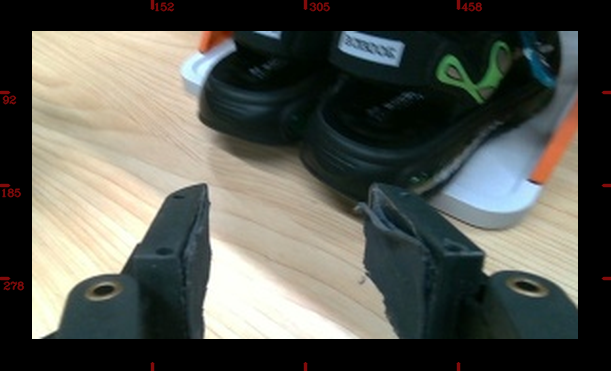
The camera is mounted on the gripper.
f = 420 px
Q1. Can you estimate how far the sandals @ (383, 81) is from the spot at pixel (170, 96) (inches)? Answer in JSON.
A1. {"answer_in": 7.0}

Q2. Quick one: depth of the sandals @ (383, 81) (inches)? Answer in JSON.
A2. {"answer_in": 7.0}

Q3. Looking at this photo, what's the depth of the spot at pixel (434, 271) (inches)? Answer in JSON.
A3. {"answer_in": 3.0}

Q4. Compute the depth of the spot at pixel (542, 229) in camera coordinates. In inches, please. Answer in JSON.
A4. {"answer_in": 8.4}

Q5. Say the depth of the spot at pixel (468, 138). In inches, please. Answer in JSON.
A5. {"answer_in": 8.0}

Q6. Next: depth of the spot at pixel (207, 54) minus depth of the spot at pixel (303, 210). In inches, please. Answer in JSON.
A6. {"answer_in": 3.5}

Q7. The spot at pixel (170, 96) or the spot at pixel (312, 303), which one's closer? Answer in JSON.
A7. {"answer": "spot at pixel (312, 303)"}

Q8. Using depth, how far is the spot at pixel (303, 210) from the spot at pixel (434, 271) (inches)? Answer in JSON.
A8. {"answer_in": 5.8}

